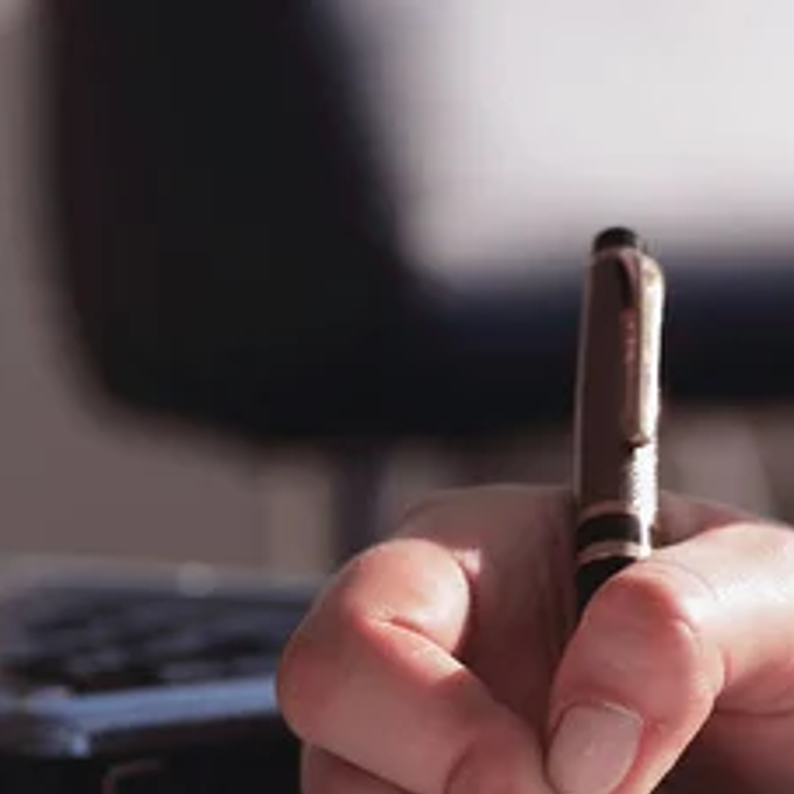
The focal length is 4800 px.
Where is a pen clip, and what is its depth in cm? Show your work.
Position in the image: (638, 344)
Edge pixels: (634, 250), (641, 445)
Size in the image = √((641 - 634)² + (445 - 250)²) = 195 px
Physical size ≈ 3.4 cm
Distance from the camera = focal length · physical size / size in the image = 4800 · 3.4 / 195 = 83.7 cm
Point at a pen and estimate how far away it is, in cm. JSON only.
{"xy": [617, 529], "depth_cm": 84.0}
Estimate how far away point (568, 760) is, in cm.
80.4
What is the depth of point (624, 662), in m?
0.805
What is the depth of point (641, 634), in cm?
80.7
